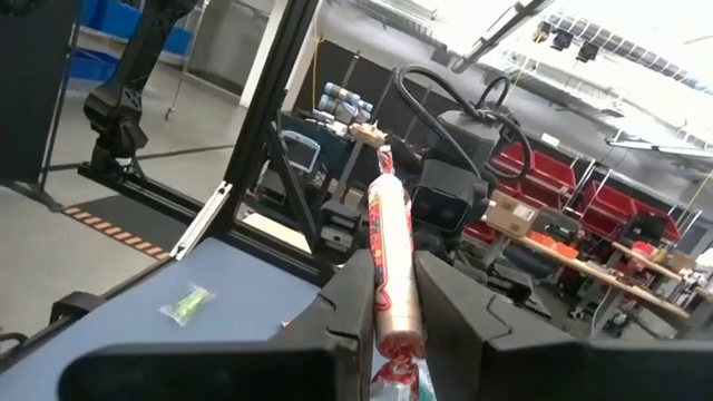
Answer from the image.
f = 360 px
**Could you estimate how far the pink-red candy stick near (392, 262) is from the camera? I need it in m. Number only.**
0.10

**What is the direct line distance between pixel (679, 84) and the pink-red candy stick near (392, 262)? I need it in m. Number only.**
5.09

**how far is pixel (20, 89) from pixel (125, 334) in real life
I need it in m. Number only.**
2.15

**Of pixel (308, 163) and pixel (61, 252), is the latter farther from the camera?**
no

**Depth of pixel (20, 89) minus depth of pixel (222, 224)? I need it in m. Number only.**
1.16

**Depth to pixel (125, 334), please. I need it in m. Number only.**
0.38

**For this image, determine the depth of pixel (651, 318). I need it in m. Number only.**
3.48

